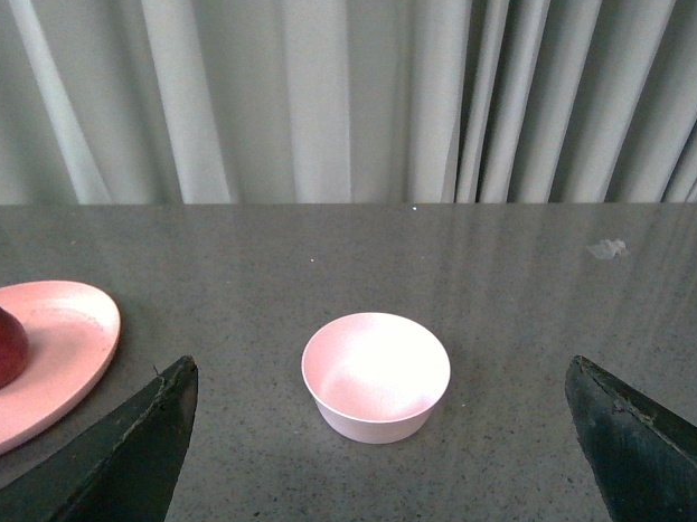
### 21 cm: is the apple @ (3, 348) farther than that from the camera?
yes

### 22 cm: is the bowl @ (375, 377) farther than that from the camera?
yes

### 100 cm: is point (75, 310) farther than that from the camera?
no

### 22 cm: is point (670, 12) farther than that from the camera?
yes

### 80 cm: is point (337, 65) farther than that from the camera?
no

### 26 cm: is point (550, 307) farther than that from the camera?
yes

